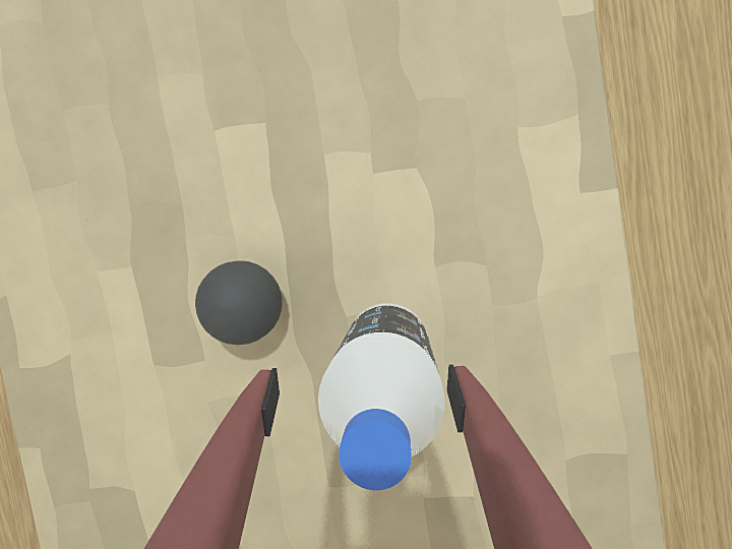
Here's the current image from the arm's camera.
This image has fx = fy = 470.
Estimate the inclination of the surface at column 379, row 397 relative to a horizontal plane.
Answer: 62 degrees
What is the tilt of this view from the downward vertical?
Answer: 6 degrees
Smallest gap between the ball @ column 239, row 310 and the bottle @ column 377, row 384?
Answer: 6 centimetres
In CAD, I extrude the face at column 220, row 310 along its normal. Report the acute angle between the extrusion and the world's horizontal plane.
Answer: 83 degrees
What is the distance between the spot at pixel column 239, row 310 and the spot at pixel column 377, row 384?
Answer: 15 centimetres
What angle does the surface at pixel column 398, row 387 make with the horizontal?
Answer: 62 degrees
